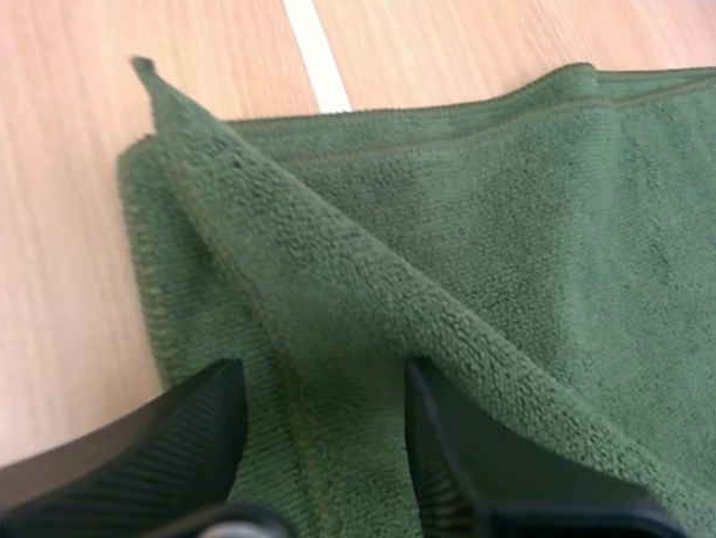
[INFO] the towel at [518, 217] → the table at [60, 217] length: 0.152 m
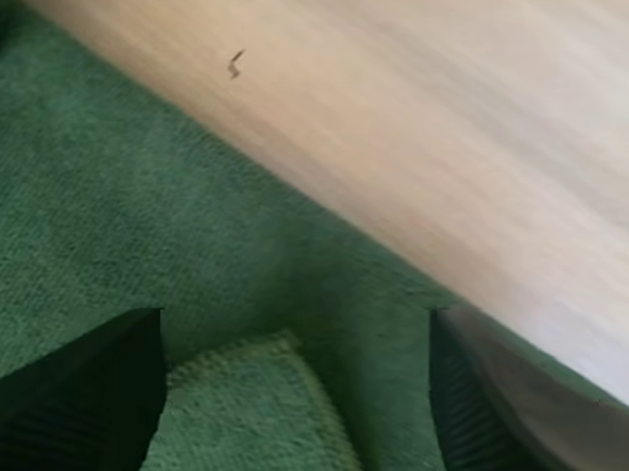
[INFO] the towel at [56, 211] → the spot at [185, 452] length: 0.082 m
